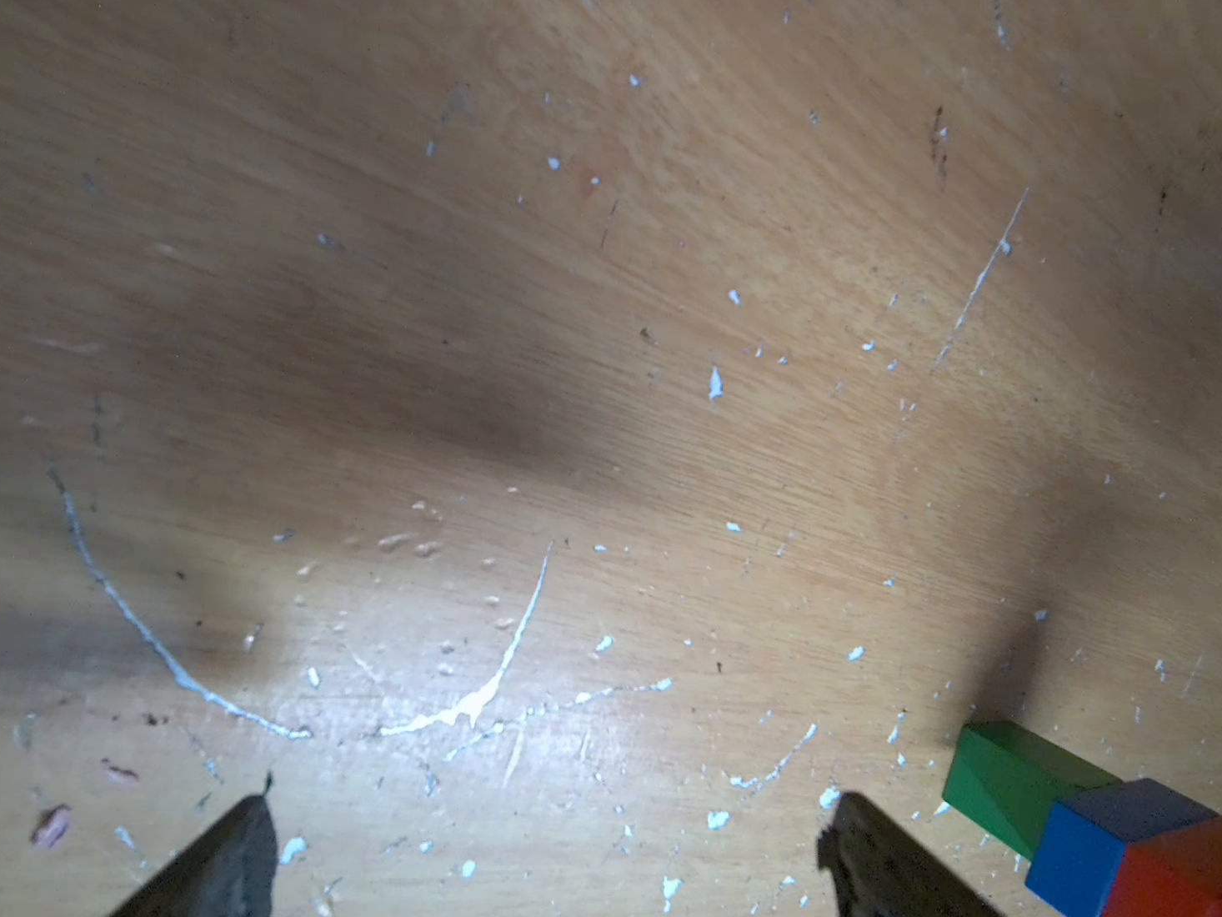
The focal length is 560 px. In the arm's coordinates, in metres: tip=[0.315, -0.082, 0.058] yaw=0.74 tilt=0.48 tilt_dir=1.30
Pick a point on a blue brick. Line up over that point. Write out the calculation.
Blue brick: at (1097, 850)
Where the gripper would land: (458, 678)
Offset right in the image ≈ 0.186 m
Offset up in the image ≈ -0.067 m
Image right, in the arm's axes = (cos(yaw), sin(yaw)) = (cos(0.74), sin(0.74)) = (0.738, 0.674)
Image up, in the arm's axes = (-sin(yaw), cos(yaw)) = (-0.674, 0.738)
Move = offset right · image right + offset up · image up = 0.186 · (0.738, 0.674) + (-0.067) · (-0.674, 0.738) = (0.182, 0.076) m
New position = tip + move = (0.315, -0.082) + (0.182, 0.076) = (0.497, -0.006) m
Length of the move = √(0.182² + 0.076²) = 0.197 m
Lined up to begin with (within 0.02 m)? 0.197 ≥ 0.02, so no
